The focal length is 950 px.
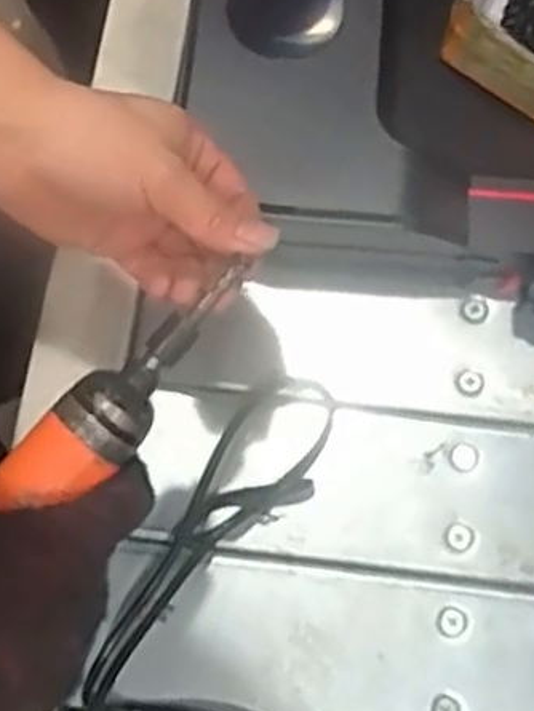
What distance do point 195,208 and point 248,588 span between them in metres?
0.29

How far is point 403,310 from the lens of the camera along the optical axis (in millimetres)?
663

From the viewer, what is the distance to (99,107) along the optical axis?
0.41 m

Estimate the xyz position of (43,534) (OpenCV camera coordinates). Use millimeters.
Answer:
(-91, 71, 415)

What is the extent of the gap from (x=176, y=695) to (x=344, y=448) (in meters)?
0.18

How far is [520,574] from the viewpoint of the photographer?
619 millimetres

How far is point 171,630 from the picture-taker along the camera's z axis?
62.5 centimetres

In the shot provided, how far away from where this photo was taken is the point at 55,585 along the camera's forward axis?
0.41 m

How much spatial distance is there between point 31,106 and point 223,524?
325 mm

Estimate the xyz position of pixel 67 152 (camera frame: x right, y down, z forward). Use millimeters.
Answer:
(-86, -89, 411)

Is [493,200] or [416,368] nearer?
[493,200]

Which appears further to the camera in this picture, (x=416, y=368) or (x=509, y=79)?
(x=416, y=368)

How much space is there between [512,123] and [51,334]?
33.9cm

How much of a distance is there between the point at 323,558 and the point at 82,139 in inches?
13.19

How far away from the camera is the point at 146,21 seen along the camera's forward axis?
0.71 m

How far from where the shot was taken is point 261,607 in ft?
2.07

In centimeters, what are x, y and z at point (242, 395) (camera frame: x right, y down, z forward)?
(-1.6, 2.4, 65.6)

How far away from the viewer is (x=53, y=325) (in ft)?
2.17

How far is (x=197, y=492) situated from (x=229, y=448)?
35 mm

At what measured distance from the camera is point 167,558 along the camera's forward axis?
0.64m
